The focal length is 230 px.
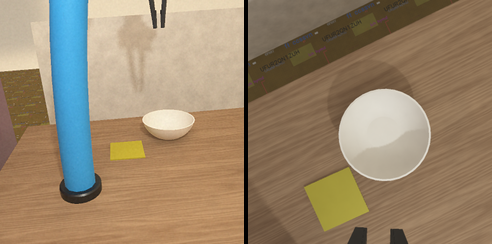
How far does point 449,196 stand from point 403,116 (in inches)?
6.82

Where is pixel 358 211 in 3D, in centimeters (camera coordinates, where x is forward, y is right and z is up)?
(42.9, -2.0, -16.5)

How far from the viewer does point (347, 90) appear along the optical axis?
0.429m

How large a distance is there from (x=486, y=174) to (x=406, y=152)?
0.519 ft

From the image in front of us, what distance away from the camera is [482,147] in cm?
42.7

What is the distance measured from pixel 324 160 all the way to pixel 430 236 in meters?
0.242

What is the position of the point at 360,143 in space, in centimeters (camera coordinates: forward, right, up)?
(42.1, -1.7, -3.9)

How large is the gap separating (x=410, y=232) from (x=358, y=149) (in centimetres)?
18.4

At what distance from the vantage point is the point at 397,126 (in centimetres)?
42.5

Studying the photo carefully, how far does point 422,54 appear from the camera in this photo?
426mm

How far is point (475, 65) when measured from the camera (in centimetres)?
42.5

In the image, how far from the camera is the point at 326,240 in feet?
1.425

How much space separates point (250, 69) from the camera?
1063 mm

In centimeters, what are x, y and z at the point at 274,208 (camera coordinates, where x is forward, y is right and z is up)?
(43.5, -17.5, -16.0)

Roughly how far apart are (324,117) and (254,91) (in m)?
0.779

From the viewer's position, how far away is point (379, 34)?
1.051m

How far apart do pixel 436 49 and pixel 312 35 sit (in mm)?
779

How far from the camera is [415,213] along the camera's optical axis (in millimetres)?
431
